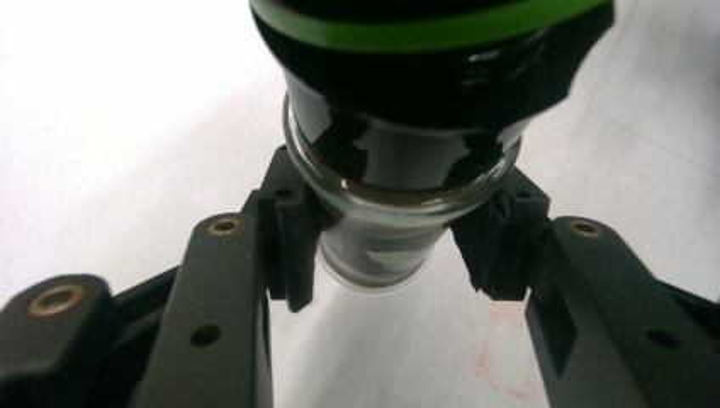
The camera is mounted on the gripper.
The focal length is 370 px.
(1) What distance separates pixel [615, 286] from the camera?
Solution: ~6.1 cm
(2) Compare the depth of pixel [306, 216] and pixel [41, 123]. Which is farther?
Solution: pixel [41, 123]
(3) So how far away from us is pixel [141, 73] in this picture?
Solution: ~22.7 cm
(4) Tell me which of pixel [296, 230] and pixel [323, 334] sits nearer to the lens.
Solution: pixel [296, 230]
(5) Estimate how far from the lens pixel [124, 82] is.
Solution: ~22.4 cm
